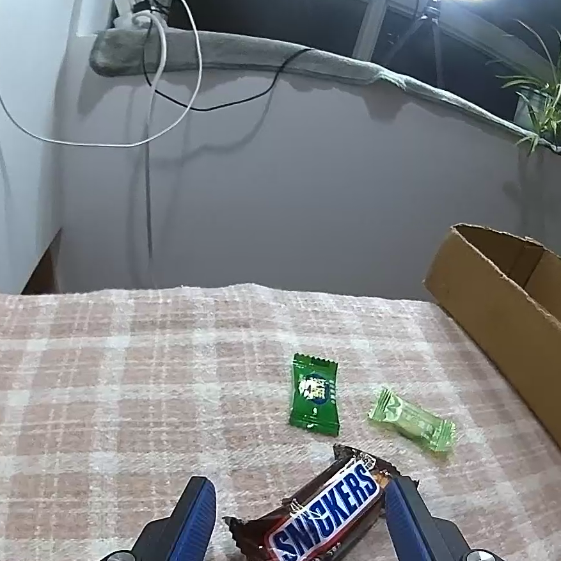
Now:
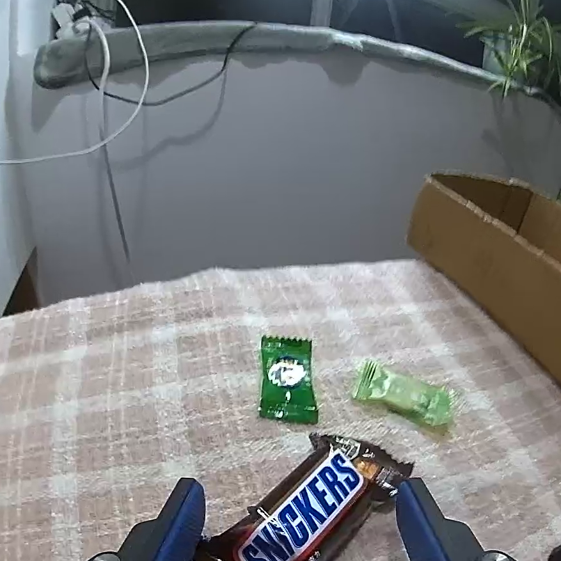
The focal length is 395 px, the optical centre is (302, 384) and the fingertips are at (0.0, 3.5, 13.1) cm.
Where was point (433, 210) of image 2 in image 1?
[453, 259]
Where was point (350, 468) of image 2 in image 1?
[369, 477]
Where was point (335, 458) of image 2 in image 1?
[357, 467]
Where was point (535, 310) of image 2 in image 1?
[534, 363]
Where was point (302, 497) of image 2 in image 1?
[330, 496]
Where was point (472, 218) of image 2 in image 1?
[488, 272]
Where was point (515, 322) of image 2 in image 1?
[514, 371]
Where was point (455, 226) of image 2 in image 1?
[472, 278]
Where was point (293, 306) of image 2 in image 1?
[321, 330]
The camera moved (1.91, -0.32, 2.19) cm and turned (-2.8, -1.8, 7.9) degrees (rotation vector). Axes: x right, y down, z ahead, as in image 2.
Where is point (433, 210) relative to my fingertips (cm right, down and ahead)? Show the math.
Match in image 1: (453, 259)
Lens distortion: large, but it mostly cancels out here
With the camera's turn undone = (453, 259) rotated by (2.8, 1.8, -7.9) degrees = (450, 215)
Disparity in x = 450 - 433 = 17 px
Pixels from centre = 450 - 302 = 148 px
Depth = (focal length × move right - pixels from centre × move ahead) / disparity = (395 × 1.91 - 148 × 2.19) / 17 = (754.45 - 324.12) / 17 = 430.33 / 17 = 25.3 cm
Right of the camera ≈ 9.4 cm
Down from the camera ≈ -12.5 cm
From the fingertips = (right, down, depth) - fingertips = (9.4, -12.5, 25.3) - (0.0, 3.5, 13.1) = (9.4, -16.0, 12.2) cm
Between the fingers? no
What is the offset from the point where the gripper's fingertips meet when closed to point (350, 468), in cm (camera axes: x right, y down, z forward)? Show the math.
Match in image 1: (369, 477)
Lens distortion: small
With the camera's turn undone = (369, 477) rotated by (2.8, 1.8, -7.9) degrees = (392, 447)
Disparity in x = 392 - 350 = 42 px
Pixels from centre = 392 - 302 = 90 px
Depth = (focal length × move right - pixels from centre × move ahead) / disparity = (395 × 1.91 - 90 × 2.19) / 42 = (754.45 - 197.1) / 42 = 557.35 / 42 = 13.3 cm
Right of the camera = (x - centre x) × depth / focal length = (350 - 302) × 13.3 / 395 = 1.6 cm
Down from the camera = (y - centre y) × depth / focal length = (468 - 384) × 13.3 / 395 = 2.8 cm
From the fingertips = (right, down, depth) - fingertips = (1.6, 2.8, 13.3) - (0.0, 3.5, 13.1) = (1.6, -0.7, 0.2) cm
Between the fingers? yes
